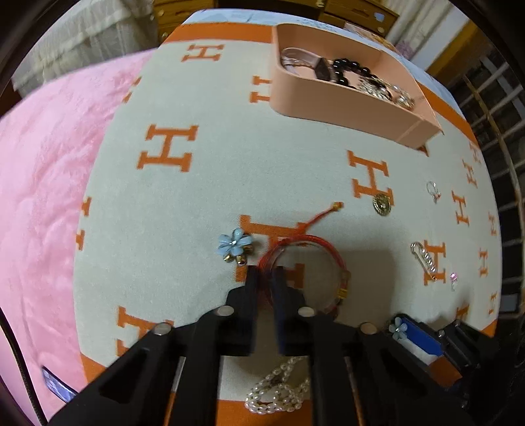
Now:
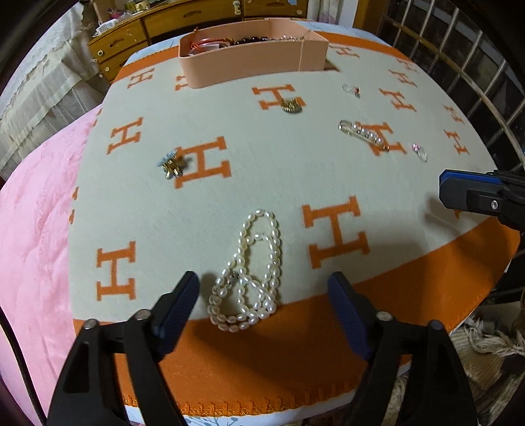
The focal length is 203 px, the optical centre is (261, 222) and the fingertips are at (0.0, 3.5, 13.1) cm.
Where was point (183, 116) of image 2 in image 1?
[254, 154]
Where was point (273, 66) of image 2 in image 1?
[376, 126]
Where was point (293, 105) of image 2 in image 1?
[384, 202]
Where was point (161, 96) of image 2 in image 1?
[228, 100]
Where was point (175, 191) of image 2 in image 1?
[234, 283]
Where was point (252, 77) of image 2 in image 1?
[347, 129]
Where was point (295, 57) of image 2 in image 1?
[401, 129]
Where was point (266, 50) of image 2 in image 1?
[380, 109]
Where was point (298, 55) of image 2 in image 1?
[406, 128]
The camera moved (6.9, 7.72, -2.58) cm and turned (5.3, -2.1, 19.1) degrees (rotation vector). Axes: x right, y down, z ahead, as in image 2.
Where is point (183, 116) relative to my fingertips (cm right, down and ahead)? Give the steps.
Match in image 1: (254, 154)
Lens distortion: too large to triangulate
Depth ≈ 17.5 cm
Right of the camera ≈ -8.0 cm
Down from the camera ≈ -10.8 cm
From the fingertips = (right, down, depth) - fingertips = (-8.0, -10.8, 17.5) - (0.0, 3.5, 13.1) = (-8.0, -14.3, 4.4) cm
Between the fingers? no
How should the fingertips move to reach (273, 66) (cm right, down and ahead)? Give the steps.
Match in image 1: (376, 126)
Lens distortion: too large to triangulate
Depth ≈ 18.8 cm
Right of the camera ≈ 1.4 cm
Down from the camera ≈ -18.7 cm
From the fingertips = (right, down, depth) - fingertips = (1.4, -18.7, 18.8) - (0.0, 3.5, 13.1) = (1.4, -22.2, 5.7) cm
Between the fingers? no
